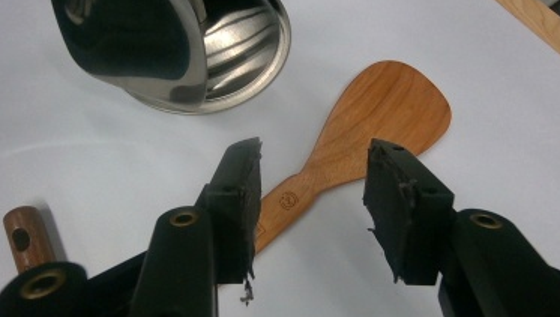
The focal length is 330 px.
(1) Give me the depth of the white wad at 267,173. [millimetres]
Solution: I don't see a white wad.
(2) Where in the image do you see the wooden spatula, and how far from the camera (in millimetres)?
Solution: 355,150, 233 mm
